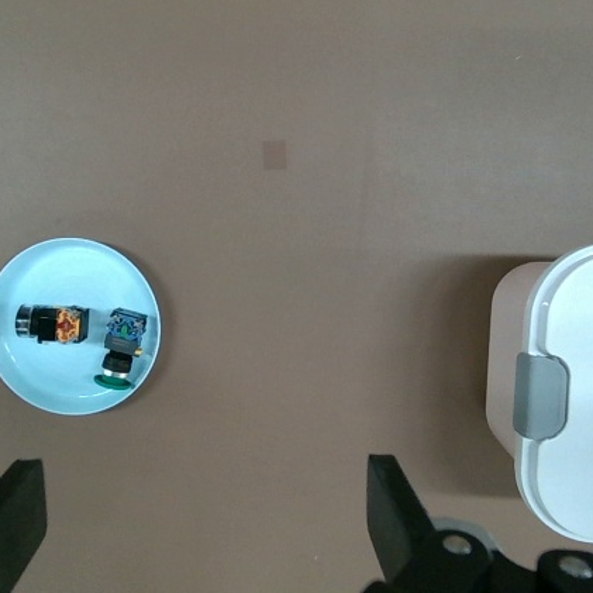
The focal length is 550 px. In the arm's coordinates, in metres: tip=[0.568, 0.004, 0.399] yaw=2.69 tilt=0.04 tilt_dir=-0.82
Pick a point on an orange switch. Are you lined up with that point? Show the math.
Orange switch: at (54, 327)
Going straight down, the gripper lands at: (248, 291)
Error right in the image: about -0.196 m
Error up in the image: about -0.029 m
Image right, in the arm's axes = (cos(yaw), sin(yaw)) = (cos(2.69), sin(2.69)) = (-0.900, 0.436)
Image up, in the arm's axes = (-sin(yaw), cos(yaw)) = (-0.436, -0.900)
Move = error right * image right + error up * image up = -0.196 * (-0.900, 0.436) + (-0.029) * (-0.436, -0.900) = (0.189, -0.059) m
Target = tip + move = (0.568, 0.004) + (0.189, -0.059) = (0.757, -0.055) m
Distance to move = sqrt(0.189^2 + (-0.059)^2) = 0.198 m
Lined up (within 0.02 m)? 0.198 >= 0.02, so no
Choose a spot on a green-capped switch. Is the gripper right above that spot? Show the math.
Green-capped switch: at (123, 344)
Going straight down, the gripper lands at: (248, 291)
Error right in the image: about -0.126 m
Error up in the image: about -0.048 m
Image right, in the arm's axes = (cos(yaw), sin(yaw)) = (cos(2.69), sin(2.69)) = (-0.900, 0.436)
Image up, in the arm's axes = (-sin(yaw), cos(yaw)) = (-0.436, -0.900)
Move = error right * image right + error up * image up = -0.126 * (-0.900, 0.436) + (-0.048) * (-0.436, -0.900) = (0.134, -0.012) m
Target = tip + move = (0.568, 0.004) + (0.134, -0.012) = (0.702, -0.008) m
Distance to move = sqrt(0.134^2 + (-0.012)^2) = 0.135 m
Lined up (within 0.02 m)? 0.135 >= 0.02, so no
